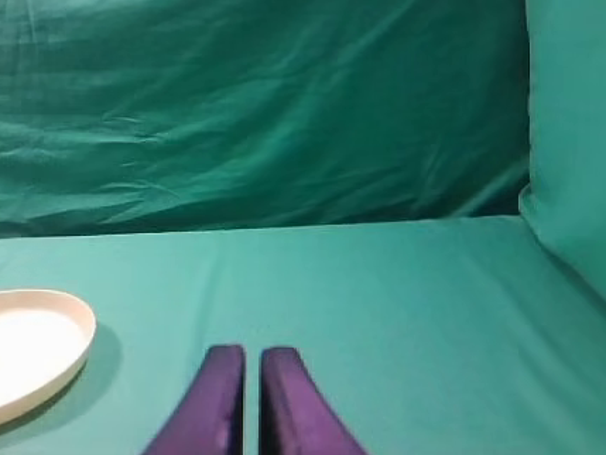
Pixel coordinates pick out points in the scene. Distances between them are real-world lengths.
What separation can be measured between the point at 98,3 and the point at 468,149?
416mm

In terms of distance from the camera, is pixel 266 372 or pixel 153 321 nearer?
pixel 266 372

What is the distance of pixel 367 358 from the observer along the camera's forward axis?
0.531 m

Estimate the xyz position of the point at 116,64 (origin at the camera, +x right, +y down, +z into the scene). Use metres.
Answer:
(-0.196, -0.172, 0.731)

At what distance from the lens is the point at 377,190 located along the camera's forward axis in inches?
31.03

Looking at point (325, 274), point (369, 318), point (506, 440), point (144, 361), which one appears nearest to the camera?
point (506, 440)

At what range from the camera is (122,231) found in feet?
2.640

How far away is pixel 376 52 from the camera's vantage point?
28.59 inches

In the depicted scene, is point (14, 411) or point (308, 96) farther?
point (308, 96)

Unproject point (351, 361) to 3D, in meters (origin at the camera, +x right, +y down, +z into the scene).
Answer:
(0.035, 0.098, 0.529)

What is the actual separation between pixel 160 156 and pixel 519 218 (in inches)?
15.18

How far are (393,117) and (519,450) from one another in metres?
0.402

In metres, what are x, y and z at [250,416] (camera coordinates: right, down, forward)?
(-0.035, 0.124, 0.472)

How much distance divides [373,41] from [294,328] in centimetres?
31.9

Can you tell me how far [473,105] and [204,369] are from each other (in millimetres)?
689

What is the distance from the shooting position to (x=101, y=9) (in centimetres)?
70.7

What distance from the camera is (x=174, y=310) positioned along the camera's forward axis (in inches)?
23.85

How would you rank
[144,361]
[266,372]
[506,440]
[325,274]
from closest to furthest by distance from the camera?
1. [266,372]
2. [506,440]
3. [144,361]
4. [325,274]

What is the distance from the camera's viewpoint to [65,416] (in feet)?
1.574

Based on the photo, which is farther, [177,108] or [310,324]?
[177,108]

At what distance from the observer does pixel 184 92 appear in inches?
29.26

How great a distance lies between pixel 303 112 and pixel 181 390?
355 millimetres

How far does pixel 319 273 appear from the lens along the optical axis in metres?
0.656
